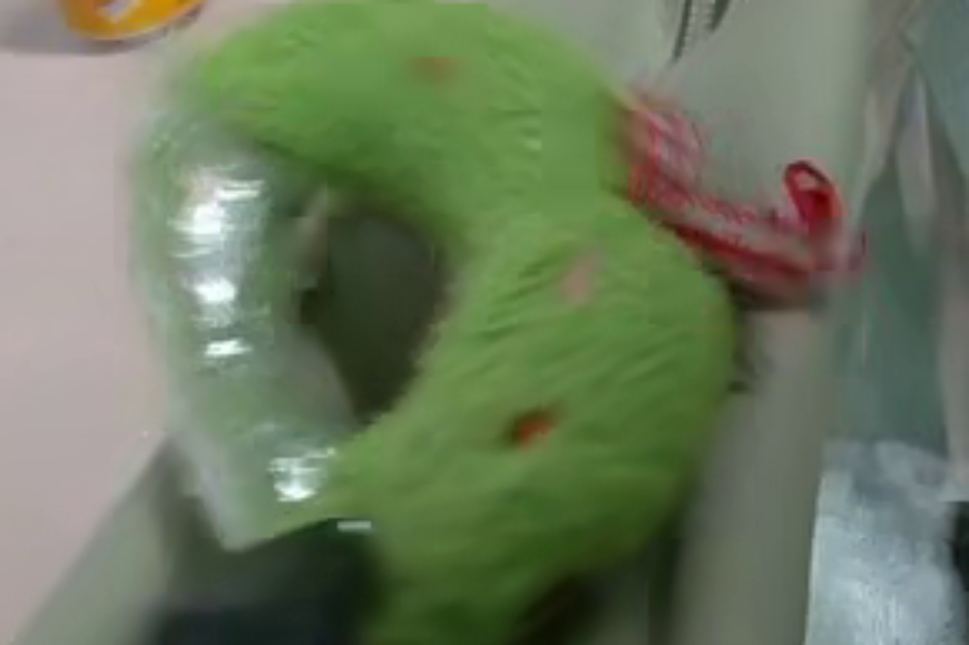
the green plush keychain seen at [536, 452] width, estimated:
5 cm.
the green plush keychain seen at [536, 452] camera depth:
11 cm.
